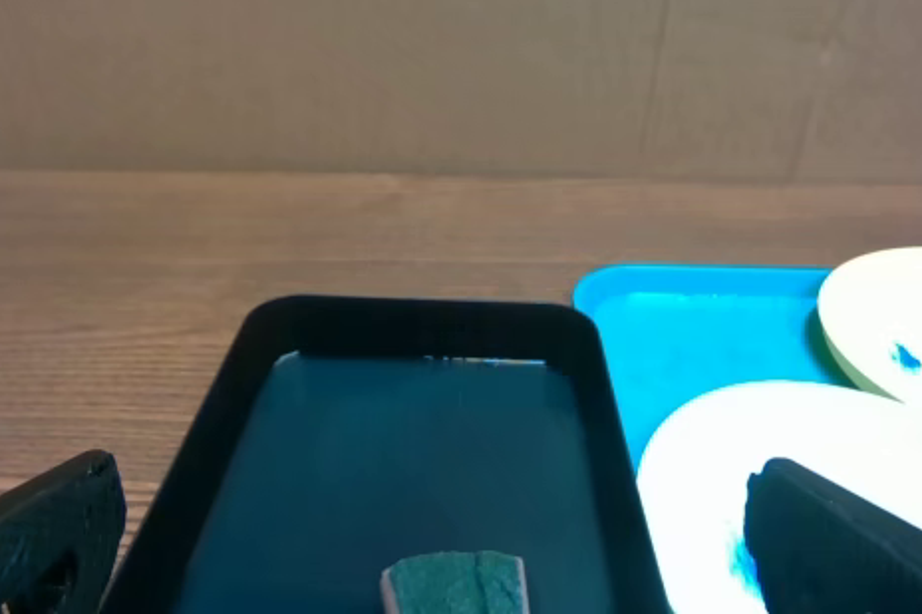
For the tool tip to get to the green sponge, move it 0.7 cm to the right, 13.0 cm down and 8.2 cm forward.
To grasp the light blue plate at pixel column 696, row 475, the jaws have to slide right.
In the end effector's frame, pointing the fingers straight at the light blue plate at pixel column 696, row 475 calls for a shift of 11.6 cm to the right and 14.3 cm down.
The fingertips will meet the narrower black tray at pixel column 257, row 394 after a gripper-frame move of 9.6 cm to the left, 14.5 cm down and 20.6 cm forward.
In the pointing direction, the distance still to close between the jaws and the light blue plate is 14.6 cm.
